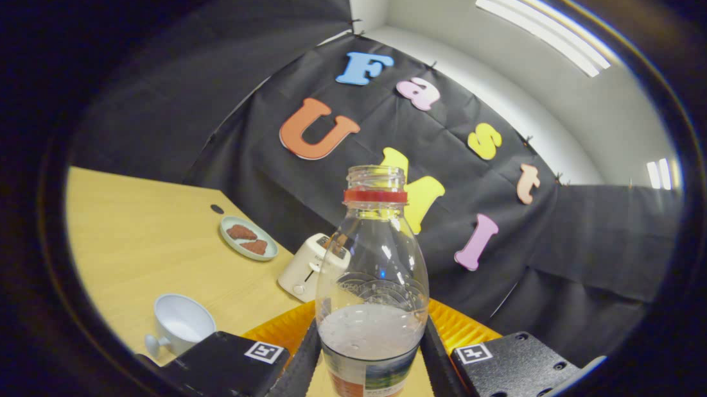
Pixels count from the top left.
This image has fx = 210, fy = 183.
- Checking: how far is the small pale green plate at (248, 238) from the cream toaster at (304, 271) (millimeters)? No need to be exact.
- Approximately 255 millimeters.
- What's the depth to the small pale green plate at (248, 238) (millimeters)? No need to be exact.
- Approximately 583 millimeters.
- how far away is the bottle at (372, 297) from the spot at pixel (410, 213)
Give it in millimeters. No need to be exact.
- Approximately 797 millimeters.
- Camera distance of the bottle at (372, 297) (millimeters)? No need to be exact.
- Approximately 87 millimeters.
- Which one is more in the foreground, the spot at pixel (450, 329) or the spot at pixel (289, 297)?
- The spot at pixel (450, 329).
- Who's farther from the camera here, the cream toaster at (304, 271) or the spot at pixel (236, 299)?
- The cream toaster at (304, 271).
- Report the point-to-point distance between the spot at pixel (289, 297) and the spot at pixel (395, 276). Give it in millimeters. No need to be exact.
- Approximately 452 millimeters.
- camera to the spot at pixel (370, 121) distance pls
Give it in millimeters. No need to be exact.
- Approximately 908 millimeters.
